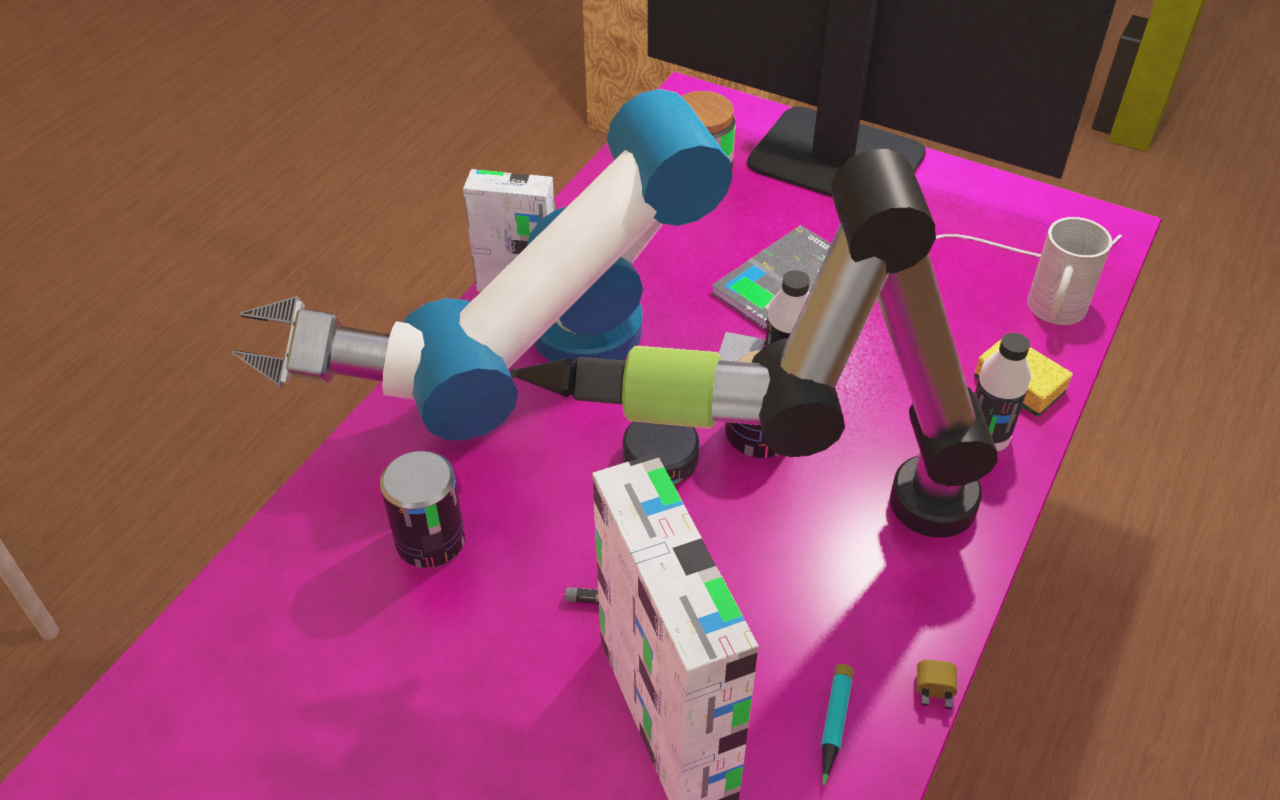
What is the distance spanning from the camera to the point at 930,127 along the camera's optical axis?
164.6cm

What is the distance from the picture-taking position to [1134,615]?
6.770 feet

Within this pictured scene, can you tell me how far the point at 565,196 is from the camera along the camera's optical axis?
1.707m

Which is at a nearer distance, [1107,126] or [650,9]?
[650,9]

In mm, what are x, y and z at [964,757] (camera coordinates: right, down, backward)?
(498, 549, -1893)

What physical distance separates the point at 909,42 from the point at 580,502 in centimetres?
73.8

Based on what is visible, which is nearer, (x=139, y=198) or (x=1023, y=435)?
(x=1023, y=435)

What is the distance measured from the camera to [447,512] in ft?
4.065

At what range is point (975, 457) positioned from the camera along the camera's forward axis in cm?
122.6

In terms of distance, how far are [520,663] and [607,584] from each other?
0.168 meters

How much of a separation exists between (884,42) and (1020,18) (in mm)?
180

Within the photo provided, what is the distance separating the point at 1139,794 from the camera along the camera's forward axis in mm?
1852

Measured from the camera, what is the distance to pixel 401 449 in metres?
1.400

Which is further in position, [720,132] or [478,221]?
[720,132]

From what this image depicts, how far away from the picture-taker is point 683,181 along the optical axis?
4.383ft

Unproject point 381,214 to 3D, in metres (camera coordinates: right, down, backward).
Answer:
(-0.583, -0.418, -2.780)

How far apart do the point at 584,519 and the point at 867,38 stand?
729 mm
